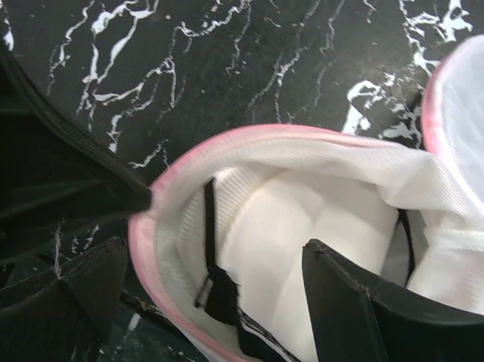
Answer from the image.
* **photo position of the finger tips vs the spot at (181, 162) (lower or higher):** lower
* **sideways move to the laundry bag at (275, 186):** 3.7 centimetres right
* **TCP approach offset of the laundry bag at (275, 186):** 7.2 centimetres
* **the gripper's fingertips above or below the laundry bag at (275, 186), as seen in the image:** below
